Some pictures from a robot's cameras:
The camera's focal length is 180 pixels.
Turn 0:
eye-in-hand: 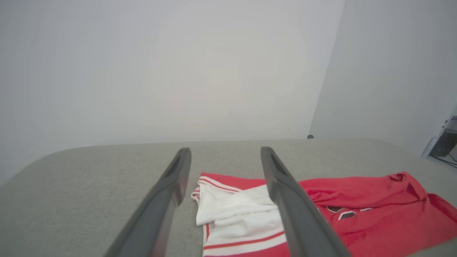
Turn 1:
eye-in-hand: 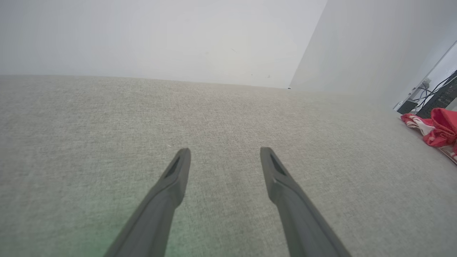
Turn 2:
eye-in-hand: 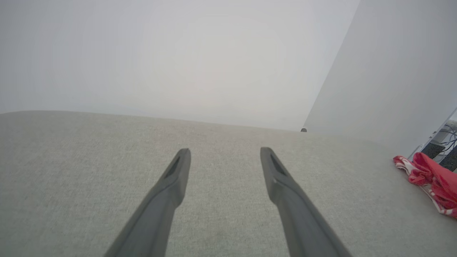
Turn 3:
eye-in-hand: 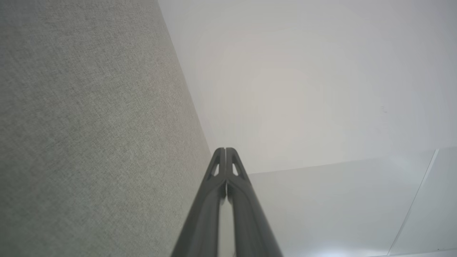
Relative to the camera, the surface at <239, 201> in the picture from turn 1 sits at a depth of 122 mm.
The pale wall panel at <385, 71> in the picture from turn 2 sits 717 mm from the camera.
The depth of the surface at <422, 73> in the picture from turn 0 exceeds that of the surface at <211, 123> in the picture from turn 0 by 114 mm.
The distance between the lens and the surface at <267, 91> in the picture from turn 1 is 325 mm.
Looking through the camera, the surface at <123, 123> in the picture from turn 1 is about 163 mm away.
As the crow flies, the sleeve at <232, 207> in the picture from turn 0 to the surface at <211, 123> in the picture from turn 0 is 464 mm.
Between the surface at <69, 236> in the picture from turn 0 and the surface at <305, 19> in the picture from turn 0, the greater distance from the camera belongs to the surface at <305, 19> in the picture from turn 0.
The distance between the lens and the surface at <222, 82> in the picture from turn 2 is 593 mm.
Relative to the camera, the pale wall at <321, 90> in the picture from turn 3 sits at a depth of 575 mm.
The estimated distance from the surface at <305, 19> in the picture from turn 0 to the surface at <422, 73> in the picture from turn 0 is 711 mm.
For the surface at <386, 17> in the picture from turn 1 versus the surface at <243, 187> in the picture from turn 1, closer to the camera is the surface at <243, 187> in the picture from turn 1.
